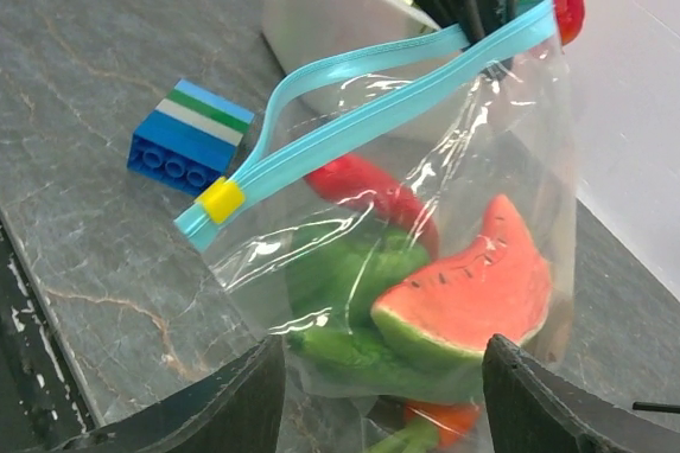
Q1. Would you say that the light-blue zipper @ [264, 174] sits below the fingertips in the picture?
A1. Nope.

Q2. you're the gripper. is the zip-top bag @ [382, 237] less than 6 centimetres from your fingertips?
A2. nope

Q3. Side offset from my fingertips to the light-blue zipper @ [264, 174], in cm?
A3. 4.3 centimetres left, roughly.

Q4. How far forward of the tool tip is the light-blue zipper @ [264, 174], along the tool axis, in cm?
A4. The light-blue zipper @ [264, 174] is 6.4 centimetres ahead.

